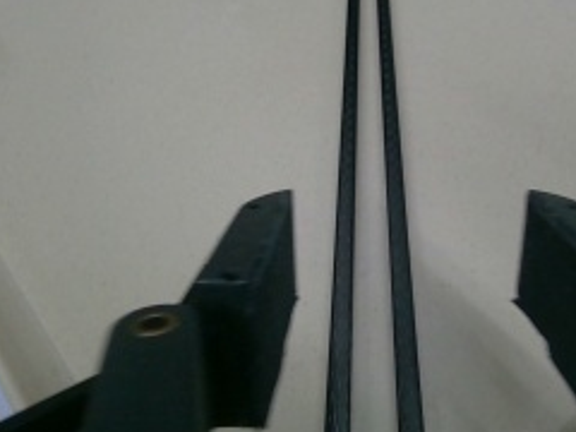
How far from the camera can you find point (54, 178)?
18.6 cm

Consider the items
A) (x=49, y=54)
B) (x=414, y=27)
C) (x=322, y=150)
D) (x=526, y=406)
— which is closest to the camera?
(x=526, y=406)

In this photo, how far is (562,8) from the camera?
0.591 feet

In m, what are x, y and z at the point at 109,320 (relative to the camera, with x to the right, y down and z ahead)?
(-0.049, 0.029, 0.154)

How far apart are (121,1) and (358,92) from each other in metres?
0.119

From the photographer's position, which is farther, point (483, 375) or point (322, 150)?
point (322, 150)

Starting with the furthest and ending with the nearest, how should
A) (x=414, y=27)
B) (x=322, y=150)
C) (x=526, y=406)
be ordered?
(x=414, y=27)
(x=322, y=150)
(x=526, y=406)

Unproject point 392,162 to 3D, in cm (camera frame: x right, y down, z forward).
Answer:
(3.3, -1.7, 16.0)

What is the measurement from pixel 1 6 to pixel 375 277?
21.1 cm

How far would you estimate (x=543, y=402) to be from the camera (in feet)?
0.383

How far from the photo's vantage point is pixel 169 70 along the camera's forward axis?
20.3cm

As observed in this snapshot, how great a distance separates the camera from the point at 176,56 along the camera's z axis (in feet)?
0.679

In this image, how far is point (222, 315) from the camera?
7.1 cm

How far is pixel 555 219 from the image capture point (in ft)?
0.258

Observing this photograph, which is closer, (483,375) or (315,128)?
(483,375)

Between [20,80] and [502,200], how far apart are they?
7.32 inches

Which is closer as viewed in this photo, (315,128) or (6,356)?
(6,356)

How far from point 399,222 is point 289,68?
7.7cm

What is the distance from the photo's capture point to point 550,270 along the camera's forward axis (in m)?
0.079

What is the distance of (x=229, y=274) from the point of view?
7.5 centimetres

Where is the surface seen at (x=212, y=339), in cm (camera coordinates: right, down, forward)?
(-1.0, 1.6, 7.3)

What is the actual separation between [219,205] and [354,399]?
0.237 feet

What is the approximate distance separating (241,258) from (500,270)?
8.6 cm
